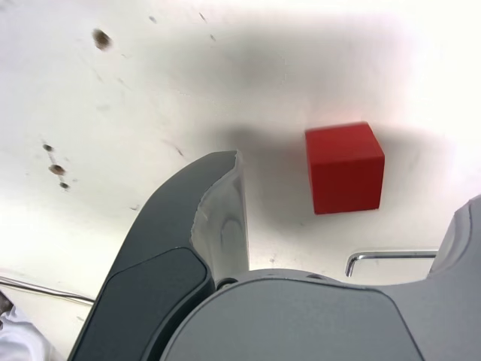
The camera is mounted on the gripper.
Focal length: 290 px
How wide does the hand have to open to take the red cube?
(A) 5.6 centimetres (B) 4.0 centimetres
=> (B) 4.0 centimetres
